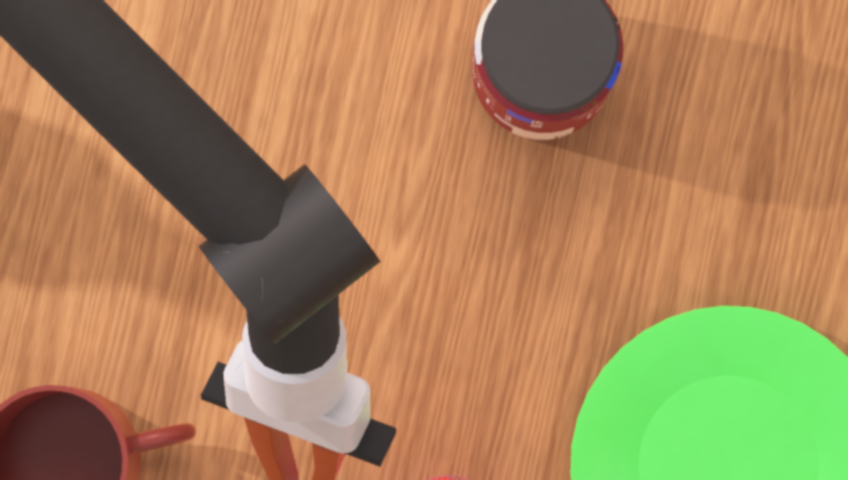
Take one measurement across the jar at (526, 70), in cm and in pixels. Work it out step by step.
True size: about 8.0 cm
Edge pixels: (472, 70), (619, 70)
Apparent size = 619 - 472 = 147 px
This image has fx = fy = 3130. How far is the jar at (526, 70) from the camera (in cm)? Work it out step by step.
Distance = focal length * true size / apparent size = 3130 * 8.0 / 147 = 170.3 cm
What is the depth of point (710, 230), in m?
1.808
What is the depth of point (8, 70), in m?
1.814
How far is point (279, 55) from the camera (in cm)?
181.5
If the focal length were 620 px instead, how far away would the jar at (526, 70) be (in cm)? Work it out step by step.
Distance = focal length * true size / apparent size = 620 * 8.0 / 147 = 33.7 cm
